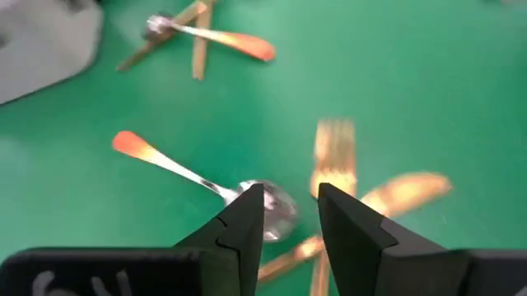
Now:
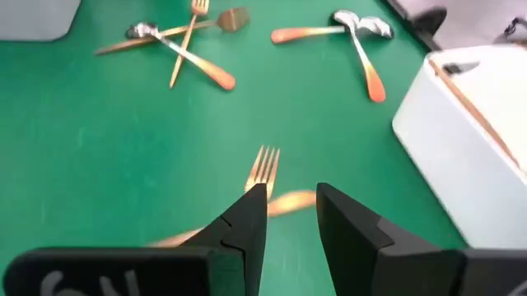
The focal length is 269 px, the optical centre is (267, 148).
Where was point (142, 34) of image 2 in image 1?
[158, 30]
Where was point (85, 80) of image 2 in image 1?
[114, 101]
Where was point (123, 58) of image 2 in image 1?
[147, 64]
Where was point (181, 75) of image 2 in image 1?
[209, 60]
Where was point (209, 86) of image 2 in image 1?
[244, 63]
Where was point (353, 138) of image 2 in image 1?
[479, 68]
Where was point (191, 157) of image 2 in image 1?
[237, 161]
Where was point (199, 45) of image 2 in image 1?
[223, 18]
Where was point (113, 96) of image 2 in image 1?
[141, 110]
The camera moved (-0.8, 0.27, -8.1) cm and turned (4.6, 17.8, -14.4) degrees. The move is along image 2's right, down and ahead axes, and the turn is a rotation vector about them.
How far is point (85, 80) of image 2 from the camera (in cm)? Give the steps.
In image 1: (114, 101)
Lens distortion: small
Without the rotation = (114, 101) rotated by (-4.6, -17.8, 14.4) degrees = (1, 56)
Shift in x = 1 - 85 = -84 px
Pixels from centre = 1 - 267 = -266 px
Depth = (focal length · move right - pixels from centre · move ahead) / shift = (269 · (-0.8) - (-266) · (-8.1)) / (-84) = (-215.2 - 2154.6) / (-84) = -2369.8 / (-84) = 28.2 cm
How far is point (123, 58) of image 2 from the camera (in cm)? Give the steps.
In image 1: (147, 64)
Lens distortion: small
Without the rotation = (147, 64) rotated by (-4.6, -17.8, 14.4) degrees = (62, 30)
Shift in x = 62 - 123 = -61 px
Pixels from centre = 62 - 267 = -205 px
Depth = (focal length · move right - pixels from centre · move ahead) / shift = (269 · (-0.8) - (-205) · (-8.1)) / (-61) = (-215.2 - 1660.5) / (-61) = -1875.7 / (-61) = 30.7 cm
